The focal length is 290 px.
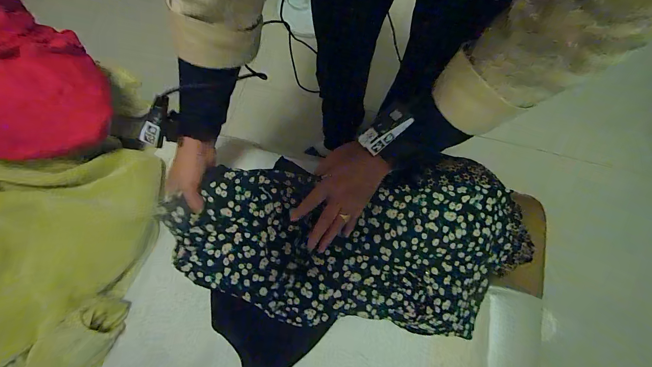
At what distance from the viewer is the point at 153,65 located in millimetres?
1510

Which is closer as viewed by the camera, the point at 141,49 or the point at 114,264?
the point at 114,264

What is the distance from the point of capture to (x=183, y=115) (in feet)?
1.355

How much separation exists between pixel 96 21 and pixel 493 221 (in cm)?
175.8

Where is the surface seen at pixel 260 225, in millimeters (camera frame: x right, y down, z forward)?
(-109, 70, 473)

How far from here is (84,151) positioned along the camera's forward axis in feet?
1.581

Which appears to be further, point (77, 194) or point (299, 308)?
point (77, 194)

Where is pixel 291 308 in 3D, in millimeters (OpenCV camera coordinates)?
(-52, 191, 438)

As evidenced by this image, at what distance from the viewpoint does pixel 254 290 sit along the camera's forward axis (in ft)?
1.441

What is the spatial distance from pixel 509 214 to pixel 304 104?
75.1 centimetres

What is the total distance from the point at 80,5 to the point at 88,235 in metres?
1.340

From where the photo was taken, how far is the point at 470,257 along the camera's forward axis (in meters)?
0.488

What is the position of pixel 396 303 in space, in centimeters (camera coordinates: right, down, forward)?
(12.0, 20.6, 49.1)

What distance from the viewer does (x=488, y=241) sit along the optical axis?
484mm

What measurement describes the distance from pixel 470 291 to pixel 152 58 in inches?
69.13

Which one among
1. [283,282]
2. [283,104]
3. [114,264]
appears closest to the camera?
[283,282]

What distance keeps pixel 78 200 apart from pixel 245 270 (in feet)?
1.028

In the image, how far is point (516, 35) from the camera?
258 millimetres

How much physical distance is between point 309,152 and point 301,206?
616 millimetres

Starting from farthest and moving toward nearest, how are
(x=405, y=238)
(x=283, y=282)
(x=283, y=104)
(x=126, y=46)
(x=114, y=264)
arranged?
(x=126, y=46)
(x=283, y=104)
(x=114, y=264)
(x=405, y=238)
(x=283, y=282)

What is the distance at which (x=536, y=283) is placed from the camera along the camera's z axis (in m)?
0.593

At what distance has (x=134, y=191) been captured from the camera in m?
0.548
